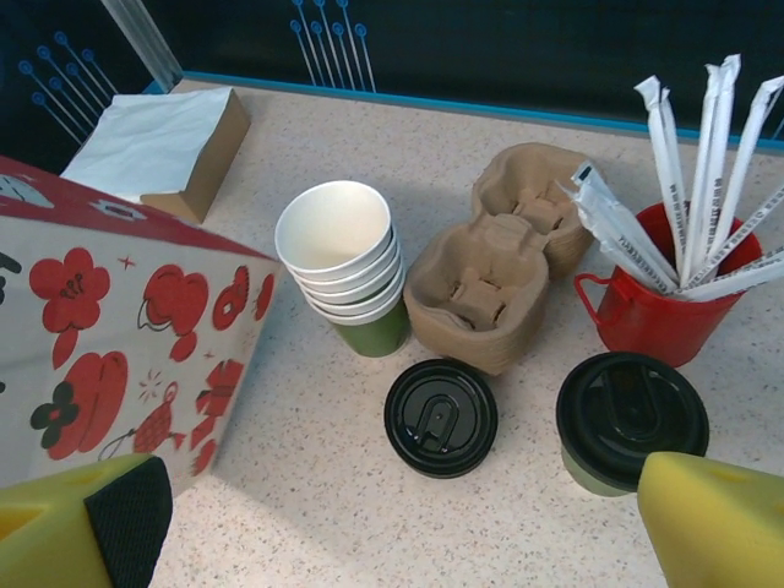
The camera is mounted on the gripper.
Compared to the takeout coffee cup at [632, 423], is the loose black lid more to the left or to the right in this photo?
left
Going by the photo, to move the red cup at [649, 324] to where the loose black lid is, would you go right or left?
left
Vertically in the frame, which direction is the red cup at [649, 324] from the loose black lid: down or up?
up
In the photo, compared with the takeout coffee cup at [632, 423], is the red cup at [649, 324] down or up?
up
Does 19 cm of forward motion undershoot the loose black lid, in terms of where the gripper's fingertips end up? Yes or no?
Yes
